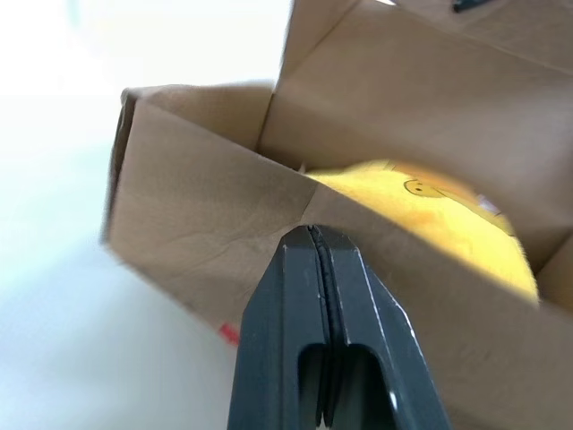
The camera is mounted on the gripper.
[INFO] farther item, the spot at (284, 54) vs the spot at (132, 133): The spot at (284, 54)
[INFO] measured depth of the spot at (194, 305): 11.9 cm
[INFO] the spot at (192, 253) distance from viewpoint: 11.3 cm
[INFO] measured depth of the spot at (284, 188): 9.8 cm
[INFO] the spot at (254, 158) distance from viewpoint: 9.8 cm
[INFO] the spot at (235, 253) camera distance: 10.6 cm
